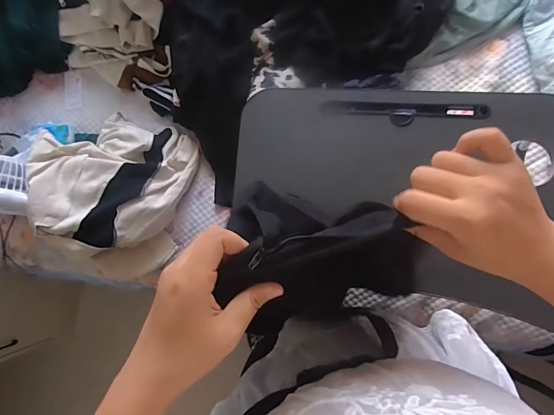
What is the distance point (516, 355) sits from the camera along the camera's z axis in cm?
88.7

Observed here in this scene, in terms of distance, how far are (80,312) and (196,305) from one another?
1575 mm

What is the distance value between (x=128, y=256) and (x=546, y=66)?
1.131m

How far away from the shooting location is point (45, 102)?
1.010 meters

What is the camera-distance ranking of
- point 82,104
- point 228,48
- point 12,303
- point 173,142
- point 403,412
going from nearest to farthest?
point 403,412
point 228,48
point 173,142
point 82,104
point 12,303

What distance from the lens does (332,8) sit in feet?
2.547

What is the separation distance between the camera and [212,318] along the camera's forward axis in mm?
260

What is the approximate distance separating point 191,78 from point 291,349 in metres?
0.671

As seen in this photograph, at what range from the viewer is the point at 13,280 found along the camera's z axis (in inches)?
46.48

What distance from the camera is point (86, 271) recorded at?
969mm

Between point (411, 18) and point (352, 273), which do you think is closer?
point (352, 273)

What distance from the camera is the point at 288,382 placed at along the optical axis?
1.302 ft

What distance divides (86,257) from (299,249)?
0.777 meters

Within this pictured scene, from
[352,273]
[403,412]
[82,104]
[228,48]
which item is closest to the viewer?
[403,412]

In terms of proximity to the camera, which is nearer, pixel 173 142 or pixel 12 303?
pixel 173 142

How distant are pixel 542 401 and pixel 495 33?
0.880 m

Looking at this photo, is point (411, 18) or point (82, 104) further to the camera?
point (82, 104)

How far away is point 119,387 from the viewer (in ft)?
0.874

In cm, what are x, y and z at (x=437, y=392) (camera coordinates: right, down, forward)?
(11.7, 13.5, 26.9)

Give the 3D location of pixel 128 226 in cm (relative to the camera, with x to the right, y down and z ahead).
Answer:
(-34.8, 4.5, 82.4)

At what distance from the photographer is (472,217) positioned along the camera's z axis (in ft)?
0.812

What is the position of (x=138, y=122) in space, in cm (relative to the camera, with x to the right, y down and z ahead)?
(-39.1, -24.1, 98.1)

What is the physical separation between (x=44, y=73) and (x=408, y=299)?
3.868 feet
